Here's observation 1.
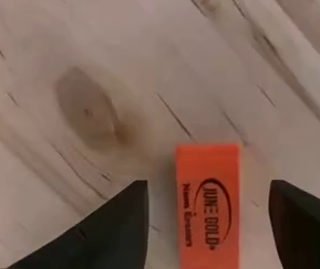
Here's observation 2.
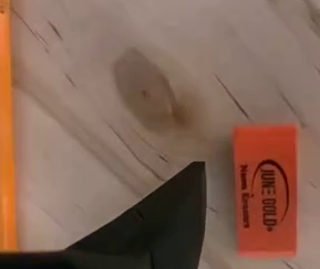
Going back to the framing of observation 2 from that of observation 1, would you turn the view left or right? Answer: left
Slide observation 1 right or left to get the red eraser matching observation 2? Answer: right
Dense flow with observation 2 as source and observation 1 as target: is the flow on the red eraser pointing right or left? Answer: left
